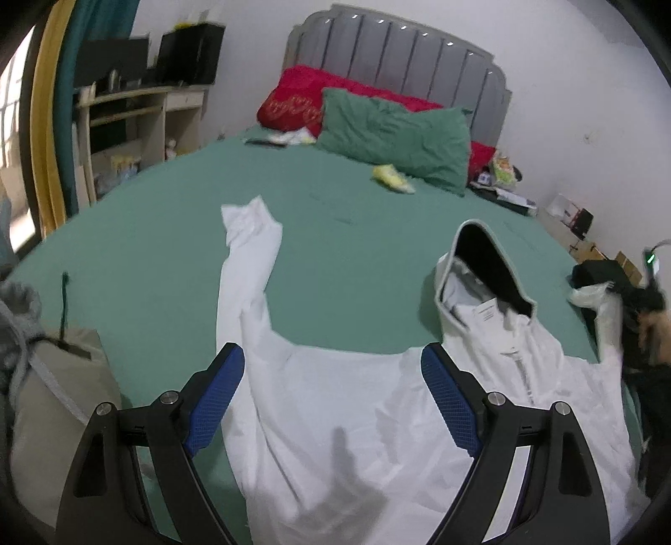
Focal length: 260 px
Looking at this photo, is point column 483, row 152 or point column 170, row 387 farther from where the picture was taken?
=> point column 483, row 152
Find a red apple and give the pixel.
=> not in view
